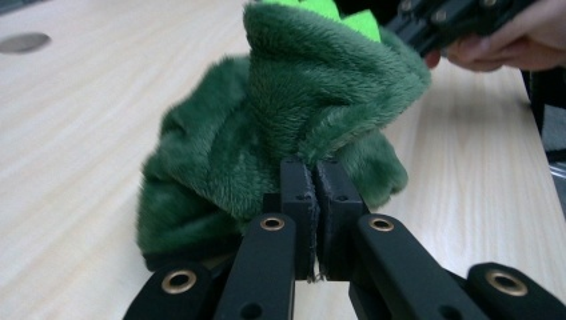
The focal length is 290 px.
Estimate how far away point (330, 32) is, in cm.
9.3
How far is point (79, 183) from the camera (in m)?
0.193
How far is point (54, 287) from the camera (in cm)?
14.8
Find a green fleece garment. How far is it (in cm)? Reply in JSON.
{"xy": [301, 100], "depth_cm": 10.2}
